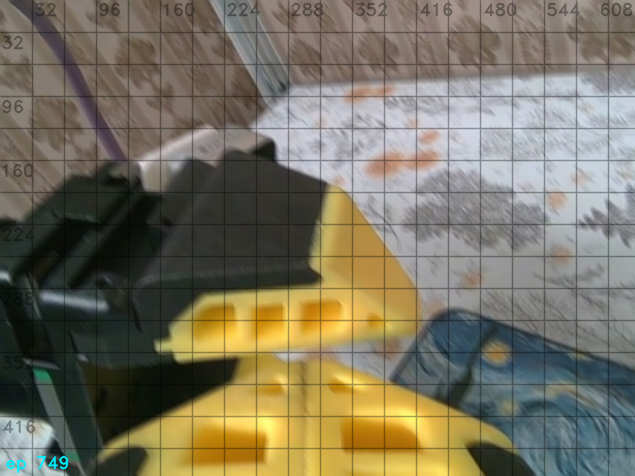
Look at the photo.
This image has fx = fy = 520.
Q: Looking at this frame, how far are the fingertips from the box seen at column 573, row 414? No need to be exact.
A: 17 centimetres
